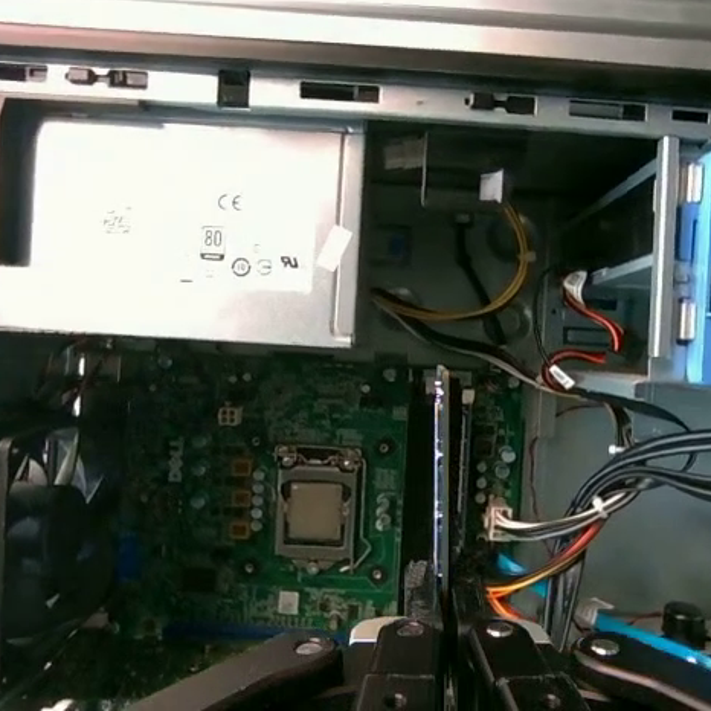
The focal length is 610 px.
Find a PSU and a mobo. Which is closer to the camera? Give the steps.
PSU: at (165, 231), depth ~ 21.2 cm
Mobo: at (226, 453), depth ~ 35.3 cm
Comparison: 21.2 < 35.3
Closer: PSU
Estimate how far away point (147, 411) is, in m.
0.353
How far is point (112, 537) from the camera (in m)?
0.300
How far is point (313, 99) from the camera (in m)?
0.203
